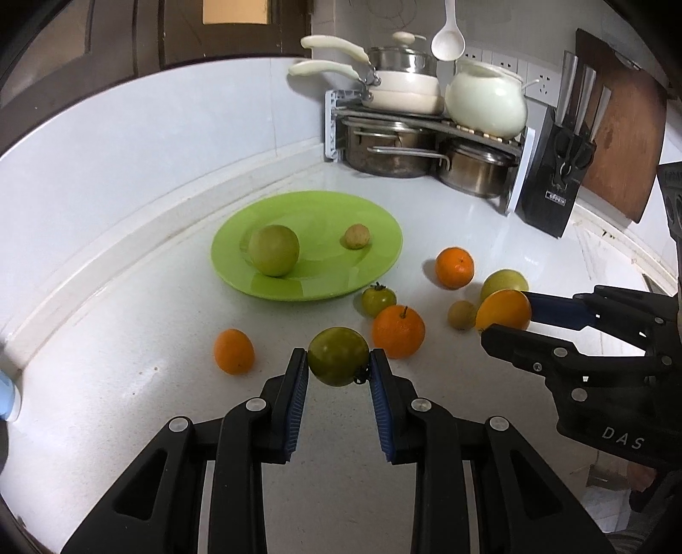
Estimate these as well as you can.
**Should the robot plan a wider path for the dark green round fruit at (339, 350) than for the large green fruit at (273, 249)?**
no

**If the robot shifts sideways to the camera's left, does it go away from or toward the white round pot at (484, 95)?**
away from

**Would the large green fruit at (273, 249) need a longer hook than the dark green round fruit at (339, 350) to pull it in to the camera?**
yes

